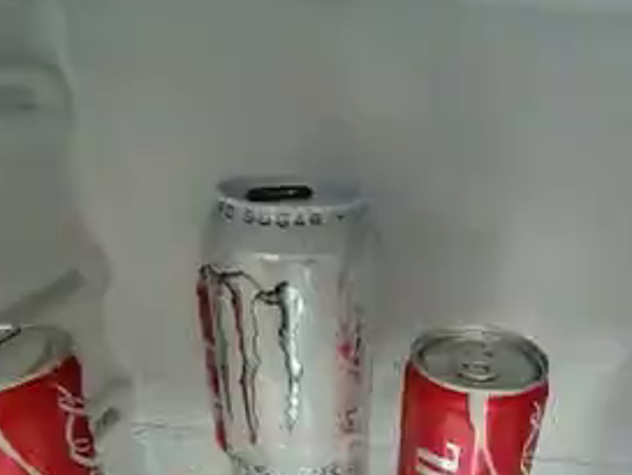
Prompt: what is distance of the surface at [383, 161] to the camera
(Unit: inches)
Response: 11.3 inches

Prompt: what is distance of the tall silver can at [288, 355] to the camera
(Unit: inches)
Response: 8.1 inches

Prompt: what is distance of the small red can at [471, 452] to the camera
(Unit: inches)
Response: 7.3 inches

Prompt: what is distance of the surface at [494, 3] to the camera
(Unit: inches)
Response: 10.0 inches

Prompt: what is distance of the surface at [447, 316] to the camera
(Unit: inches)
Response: 11.8 inches

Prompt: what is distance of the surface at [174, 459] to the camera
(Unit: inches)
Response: 14.2 inches

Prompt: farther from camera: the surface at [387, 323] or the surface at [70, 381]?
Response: the surface at [387, 323]

